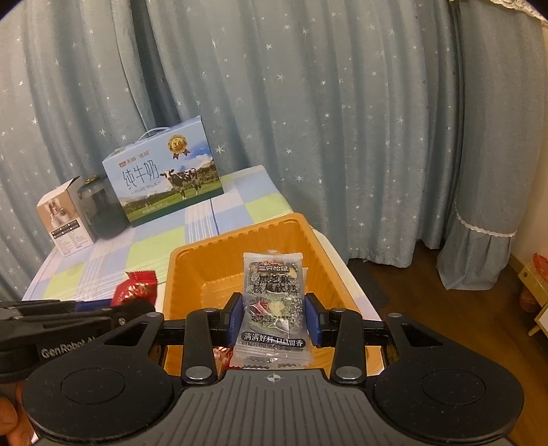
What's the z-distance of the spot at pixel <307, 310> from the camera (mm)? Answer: 122 millimeters.
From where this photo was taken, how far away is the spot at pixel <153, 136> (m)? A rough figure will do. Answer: 0.55 meters.
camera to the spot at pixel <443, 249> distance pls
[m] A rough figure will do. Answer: 1.15 meters.
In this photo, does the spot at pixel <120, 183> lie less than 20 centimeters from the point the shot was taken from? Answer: No.
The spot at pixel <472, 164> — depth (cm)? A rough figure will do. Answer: 80 centimeters.
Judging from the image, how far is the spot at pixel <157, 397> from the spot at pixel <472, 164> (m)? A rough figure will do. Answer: 1.19 meters.
